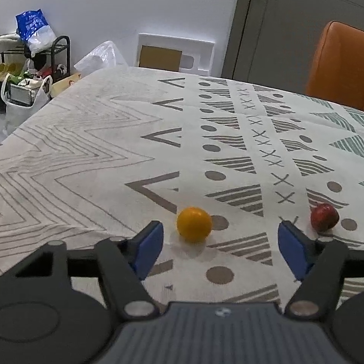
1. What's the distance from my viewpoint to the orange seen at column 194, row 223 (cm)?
18.6 centimeters
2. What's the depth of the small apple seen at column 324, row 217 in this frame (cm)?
21.6 centimeters
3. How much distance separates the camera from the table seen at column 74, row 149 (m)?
0.241 meters
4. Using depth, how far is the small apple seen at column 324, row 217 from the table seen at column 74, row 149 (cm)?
23.3 centimeters
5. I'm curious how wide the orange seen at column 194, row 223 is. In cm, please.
2.5 centimeters
